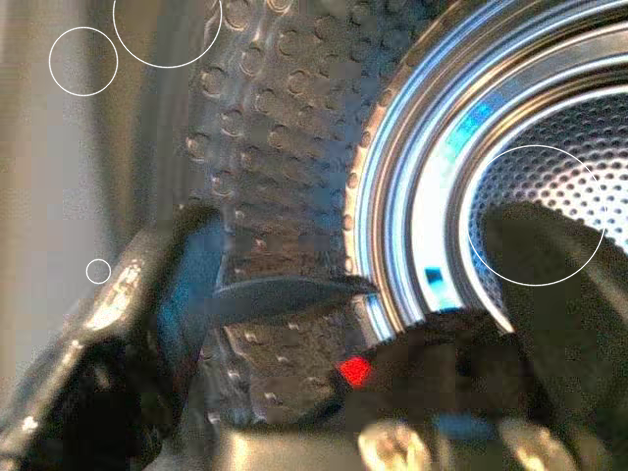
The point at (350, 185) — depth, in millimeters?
541 mm
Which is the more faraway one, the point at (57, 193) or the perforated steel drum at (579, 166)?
the perforated steel drum at (579, 166)
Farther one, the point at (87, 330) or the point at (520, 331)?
the point at (520, 331)
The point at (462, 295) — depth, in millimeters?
534 mm
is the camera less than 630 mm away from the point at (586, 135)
yes
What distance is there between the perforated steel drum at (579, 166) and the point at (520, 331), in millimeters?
490 mm
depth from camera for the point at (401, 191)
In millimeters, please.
549 mm
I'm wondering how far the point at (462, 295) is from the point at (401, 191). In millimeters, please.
163 mm
